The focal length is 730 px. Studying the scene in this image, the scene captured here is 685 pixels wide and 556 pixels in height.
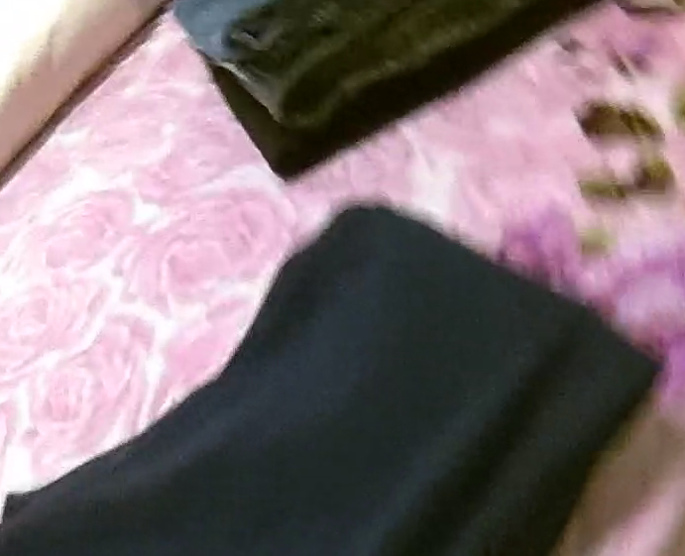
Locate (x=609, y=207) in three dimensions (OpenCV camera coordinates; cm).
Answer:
(15.1, -4.3, 40.3)

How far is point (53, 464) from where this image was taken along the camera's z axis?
45.1cm

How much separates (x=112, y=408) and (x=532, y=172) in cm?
30.5

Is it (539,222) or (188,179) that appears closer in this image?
(539,222)

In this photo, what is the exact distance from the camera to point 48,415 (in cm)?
48.6

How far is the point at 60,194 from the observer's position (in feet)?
2.21

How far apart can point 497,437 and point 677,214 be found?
0.18 metres

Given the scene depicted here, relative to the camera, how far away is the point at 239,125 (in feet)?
2.04

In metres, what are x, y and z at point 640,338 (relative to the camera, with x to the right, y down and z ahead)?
(0.146, 0.025, 0.342)

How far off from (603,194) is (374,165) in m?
0.16

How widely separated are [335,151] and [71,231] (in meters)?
0.25

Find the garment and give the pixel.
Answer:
(335,476)

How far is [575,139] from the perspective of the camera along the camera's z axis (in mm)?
449

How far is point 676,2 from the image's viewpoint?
506 millimetres

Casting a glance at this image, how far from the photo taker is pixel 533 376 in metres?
0.30

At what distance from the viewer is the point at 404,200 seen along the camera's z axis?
47.2cm

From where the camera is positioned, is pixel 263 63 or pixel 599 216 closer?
pixel 599 216

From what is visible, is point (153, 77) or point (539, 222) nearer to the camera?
point (539, 222)

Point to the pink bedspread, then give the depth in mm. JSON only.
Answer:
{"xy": [48, 278], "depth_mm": 592}
